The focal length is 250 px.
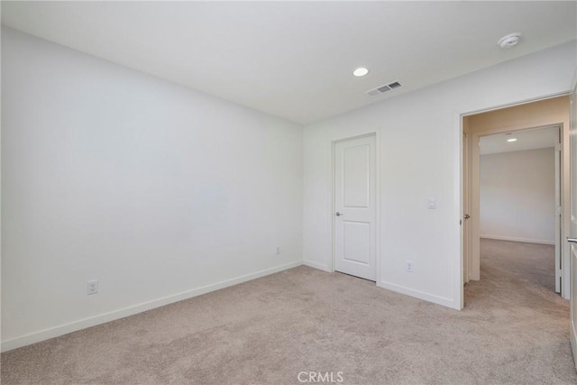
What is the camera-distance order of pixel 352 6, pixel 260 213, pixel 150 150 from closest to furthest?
pixel 352 6 → pixel 150 150 → pixel 260 213

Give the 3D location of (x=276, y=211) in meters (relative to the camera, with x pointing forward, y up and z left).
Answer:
(3.94, -0.30, 0.19)

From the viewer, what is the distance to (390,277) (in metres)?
3.21

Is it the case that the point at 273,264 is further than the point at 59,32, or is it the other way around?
the point at 273,264

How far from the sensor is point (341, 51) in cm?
221

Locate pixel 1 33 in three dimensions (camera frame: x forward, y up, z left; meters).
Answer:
(1.91, 1.20, 2.16)

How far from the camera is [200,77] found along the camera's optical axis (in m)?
2.69

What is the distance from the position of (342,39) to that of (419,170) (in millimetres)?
1752

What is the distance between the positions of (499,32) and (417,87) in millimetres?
984

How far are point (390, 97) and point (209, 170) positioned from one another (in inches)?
96.9

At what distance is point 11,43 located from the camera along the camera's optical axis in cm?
194

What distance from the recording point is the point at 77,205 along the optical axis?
2.22 metres

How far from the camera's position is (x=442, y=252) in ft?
9.11

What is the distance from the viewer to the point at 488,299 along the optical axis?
2840 millimetres

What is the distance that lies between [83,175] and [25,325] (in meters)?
1.25

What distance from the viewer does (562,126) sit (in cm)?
300

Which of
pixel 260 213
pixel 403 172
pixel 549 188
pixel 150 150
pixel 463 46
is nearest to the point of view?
pixel 463 46

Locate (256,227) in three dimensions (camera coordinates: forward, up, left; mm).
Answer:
(3668, -510, 464)

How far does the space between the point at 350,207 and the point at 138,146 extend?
2843mm

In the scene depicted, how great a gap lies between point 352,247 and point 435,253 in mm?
1176

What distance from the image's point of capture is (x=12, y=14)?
1.80 m

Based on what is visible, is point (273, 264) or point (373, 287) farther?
point (273, 264)

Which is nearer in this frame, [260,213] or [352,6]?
[352,6]
